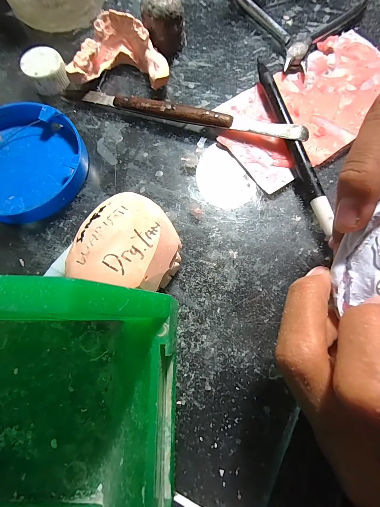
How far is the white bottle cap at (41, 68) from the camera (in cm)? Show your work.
Opposite edges: (29, 49), (61, 93)
True size across the view: about 3.9 cm
Size in the image = sqrt((61 - 29)^2 + (93 - 49)^2) = 54 px
Focal length: about 250 px
Distance from the camera = focal length * true size / size in the image = 250 * 3.9 / 54 = 18.1 cm
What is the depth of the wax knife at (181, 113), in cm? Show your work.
Opposite edges: (80, 96), (309, 136)
True size across the view: about 15.8 cm
Size in the image = sqrt((309 - 80)^2 + (136 - 96)^2) = 232 px
Distance from the camera = focal length * true size / size in the image = 250 * 15.8 / 232 = 17.0 cm
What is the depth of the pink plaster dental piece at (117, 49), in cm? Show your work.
Opposite edges: (65, 66), (169, 66)
True size across the view: about 7.3 cm
Size in the image = 169 - 65 = 104 px
Distance from the camera = focal length * true size / size in the image = 250 * 7.3 / 104 = 17.5 cm
